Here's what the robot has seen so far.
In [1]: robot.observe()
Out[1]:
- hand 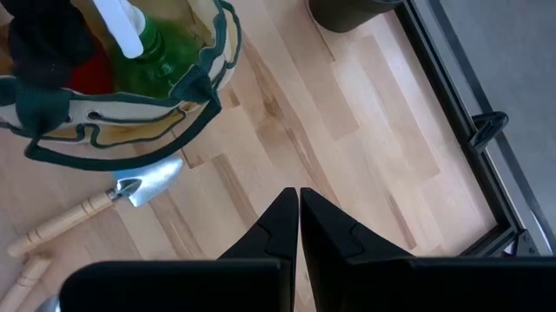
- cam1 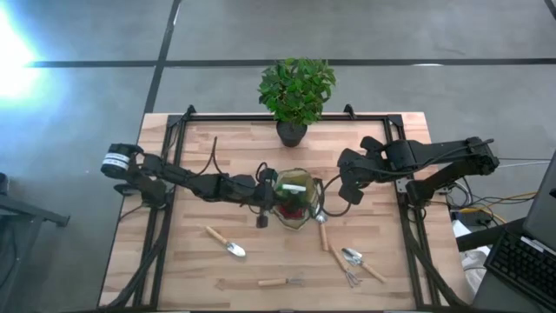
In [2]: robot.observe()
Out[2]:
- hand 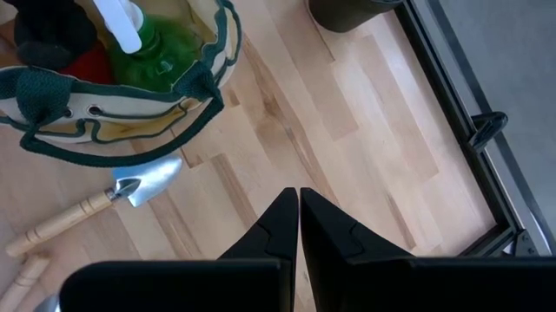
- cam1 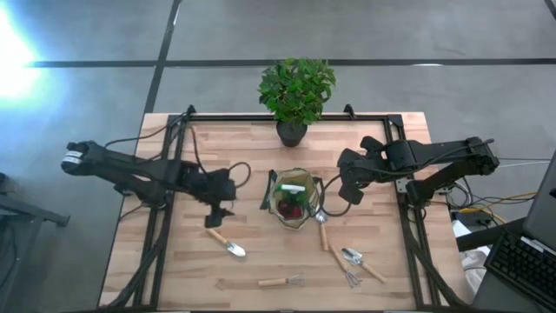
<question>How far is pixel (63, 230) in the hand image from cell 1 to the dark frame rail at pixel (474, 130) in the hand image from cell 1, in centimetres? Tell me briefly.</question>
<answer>~52.2 centimetres</answer>
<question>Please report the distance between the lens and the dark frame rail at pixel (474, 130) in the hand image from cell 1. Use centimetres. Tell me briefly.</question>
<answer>Close to 40.5 centimetres.</answer>
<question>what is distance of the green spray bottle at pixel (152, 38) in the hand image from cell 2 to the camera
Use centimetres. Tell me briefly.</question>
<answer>22.4 centimetres.</answer>
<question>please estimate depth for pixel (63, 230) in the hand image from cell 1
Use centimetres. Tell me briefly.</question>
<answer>I'd estimate 27.4 centimetres.</answer>
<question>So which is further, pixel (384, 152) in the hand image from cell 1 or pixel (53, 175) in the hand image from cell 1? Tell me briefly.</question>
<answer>Pixel (384, 152) in the hand image from cell 1, I'd say.</answer>
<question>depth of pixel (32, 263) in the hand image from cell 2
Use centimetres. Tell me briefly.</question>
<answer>26.2 centimetres, roughly.</answer>
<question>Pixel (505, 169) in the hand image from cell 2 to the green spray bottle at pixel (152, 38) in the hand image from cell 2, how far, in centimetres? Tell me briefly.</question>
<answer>Straight line: 195.7 centimetres.</answer>
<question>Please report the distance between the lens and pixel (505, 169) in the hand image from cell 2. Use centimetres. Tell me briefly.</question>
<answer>Roughly 158.1 centimetres.</answer>
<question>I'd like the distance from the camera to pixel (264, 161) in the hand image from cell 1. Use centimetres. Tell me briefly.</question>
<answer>It's roughly 34.6 centimetres from the lens.</answer>
